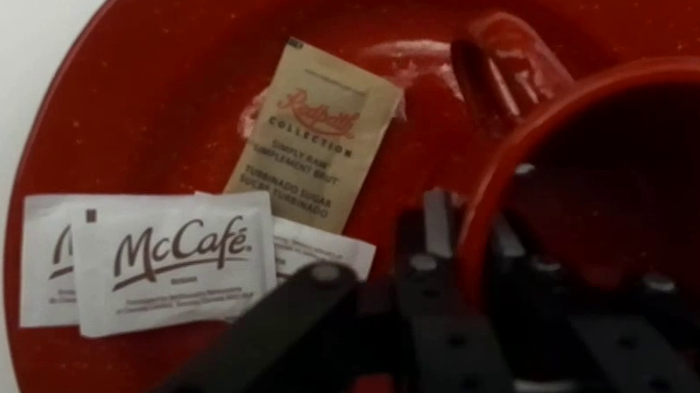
- dist point (x=593, y=32) to point (x=321, y=282) (mm): 142
- point (x=321, y=282) distance from lens (mm): 120
- point (x=272, y=146) depth estimate (mm): 217
- dist point (x=574, y=210) to point (x=656, y=355) (mm): 118
